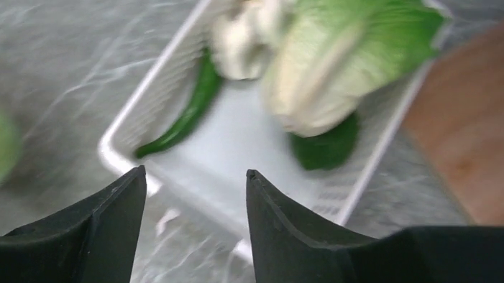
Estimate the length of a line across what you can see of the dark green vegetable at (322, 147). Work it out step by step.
Actual span ≈ 6.3 cm
Endpoints: (296, 156), (357, 136)
Span in the image = sqrt((357 - 296)^2 + (156 - 136)^2) = 64 px
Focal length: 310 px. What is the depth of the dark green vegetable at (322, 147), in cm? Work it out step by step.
Depth = focal length * actual span / span in the image = 310 * 6.3 / 64 = 30.5 cm
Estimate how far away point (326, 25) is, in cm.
24.8
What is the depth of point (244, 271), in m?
0.326
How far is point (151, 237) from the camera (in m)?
0.334
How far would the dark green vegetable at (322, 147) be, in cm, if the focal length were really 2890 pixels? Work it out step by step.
Depth = focal length * actual span / span in the image = 2890 * 6.3 / 64 = 284.5 cm
